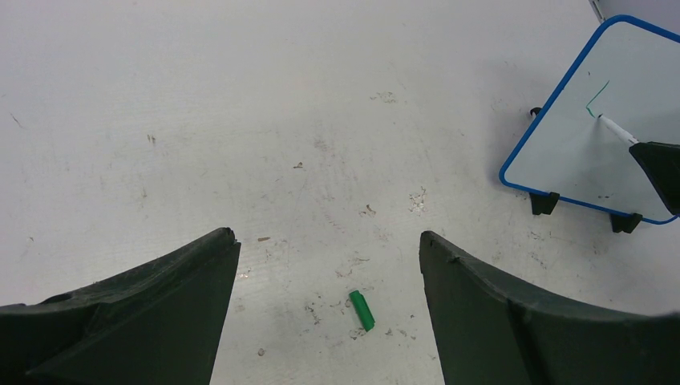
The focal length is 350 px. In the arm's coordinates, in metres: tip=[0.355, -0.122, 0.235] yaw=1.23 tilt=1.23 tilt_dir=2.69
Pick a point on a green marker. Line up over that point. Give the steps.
Green marker: at (358, 298)
Going straight down, the gripper lands at: (267, 280)
Offset right in the picture ≈ 0.095 m
Offset up in the picture ≈ -0.016 m
Picture right, in the arm's axes = (cos(yaw), sin(yaw)) = (cos(1.23), sin(1.23)) = (0.334, 0.942)
Picture up, in the arm's axes = (-sin(yaw), cos(yaw)) = (-0.942, 0.334)
Move = offset right * picture right + offset up * picture up = 0.095 * (0.334, 0.942) + (-0.016) * (-0.942, 0.334) = (0.047, 0.084) m
Target = tip + move = (0.355, -0.122) + (0.047, 0.084) = (0.402, -0.038) m
Distance to move = sqrt(0.047^2 + 0.084^2) = 0.096 m
Lined up before moving (within 0.02 m)? 0.096 >= 0.02, so no
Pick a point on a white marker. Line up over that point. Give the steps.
White marker: at (621, 134)
Going straight down, the gripper lands at: (267, 280)
Offset right in the picture ≈ 0.381 m
Offset up in the picture ≈ 0.168 m
Picture right, in the arm's axes = (cos(yaw), sin(yaw)) = (cos(1.23), sin(1.23)) = (0.334, 0.942)
Picture up, in the arm's axes = (-sin(yaw), cos(yaw)) = (-0.942, 0.334)
Move = offset right * picture right + offset up * picture up = 0.381 * (0.334, 0.942) + 0.168 * (-0.942, 0.334) = (-0.031, 0.415) m
Target = tip + move = (0.355, -0.122) + (-0.031, 0.415) = (0.324, 0.293) m
Distance to move = sqrt((-0.031)^2 + 0.415^2) = 0.416 m
Lined up before moving (within 0.02 m)? 0.416 >= 0.02, so no
